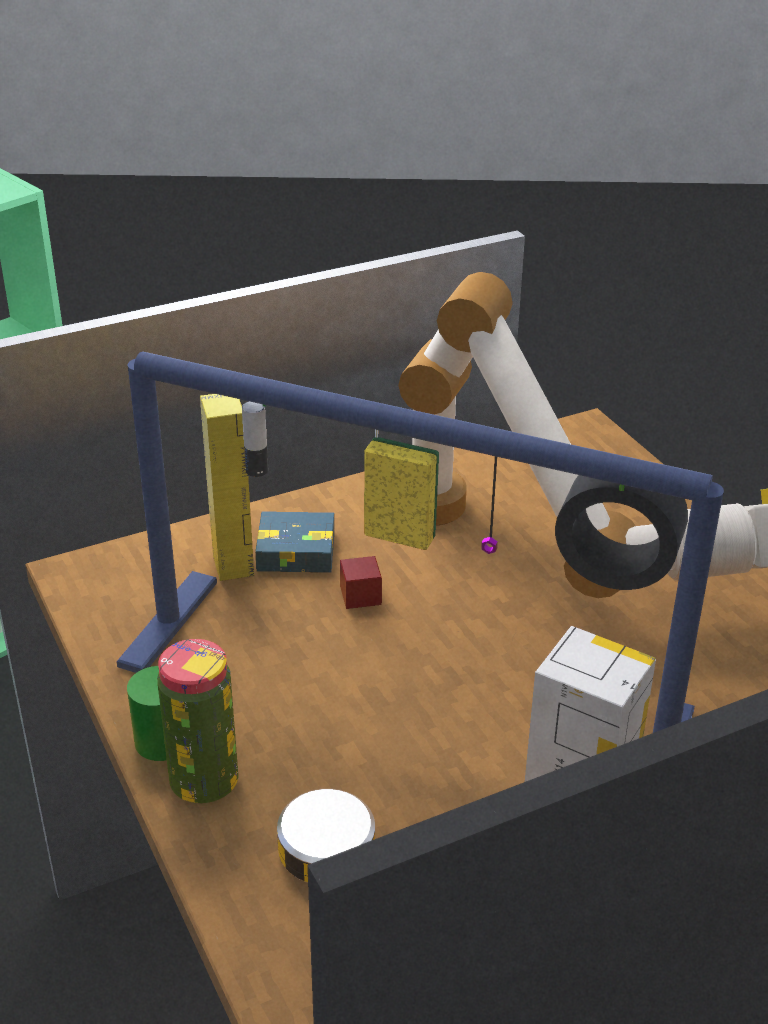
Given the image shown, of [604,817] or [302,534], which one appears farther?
[302,534]

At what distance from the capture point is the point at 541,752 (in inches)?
44.56

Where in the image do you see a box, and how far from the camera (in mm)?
(295, 542), 1525 mm

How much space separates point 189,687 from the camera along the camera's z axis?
1.164 m

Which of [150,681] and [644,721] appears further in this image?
[150,681]

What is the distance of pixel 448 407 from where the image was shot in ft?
5.008

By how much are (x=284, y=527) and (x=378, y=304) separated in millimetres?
431

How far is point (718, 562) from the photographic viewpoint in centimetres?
137.2

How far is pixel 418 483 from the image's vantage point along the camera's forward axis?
3.909ft

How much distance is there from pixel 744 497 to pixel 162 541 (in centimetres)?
201.0

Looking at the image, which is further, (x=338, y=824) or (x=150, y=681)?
(x=150, y=681)

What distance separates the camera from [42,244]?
2311 mm

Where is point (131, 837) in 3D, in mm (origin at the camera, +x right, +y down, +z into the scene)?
(-400, 516, 2177)

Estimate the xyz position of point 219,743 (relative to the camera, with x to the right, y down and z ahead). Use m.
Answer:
(-0.145, 0.204, 1.210)

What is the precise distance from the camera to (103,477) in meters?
1.791

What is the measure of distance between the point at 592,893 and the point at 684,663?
0.424 metres

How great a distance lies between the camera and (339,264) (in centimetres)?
405.2

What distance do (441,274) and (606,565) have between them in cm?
76.4
